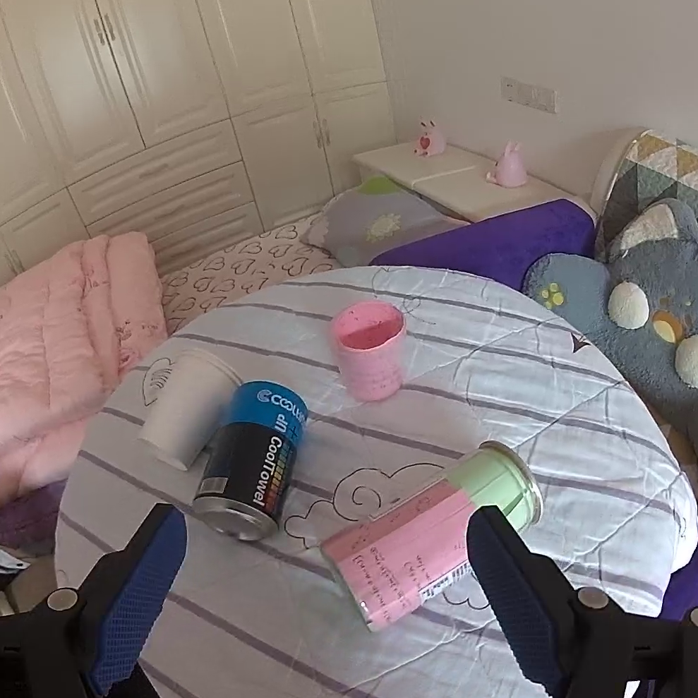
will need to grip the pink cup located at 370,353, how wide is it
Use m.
0.057 m.
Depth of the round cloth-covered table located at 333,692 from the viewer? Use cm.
23.0 cm.
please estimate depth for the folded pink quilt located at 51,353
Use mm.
904 mm.
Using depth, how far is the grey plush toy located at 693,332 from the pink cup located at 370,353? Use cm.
65.2 cm.
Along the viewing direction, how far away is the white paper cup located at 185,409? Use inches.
14.0 in.
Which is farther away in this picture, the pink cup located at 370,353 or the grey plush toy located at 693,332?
The grey plush toy.
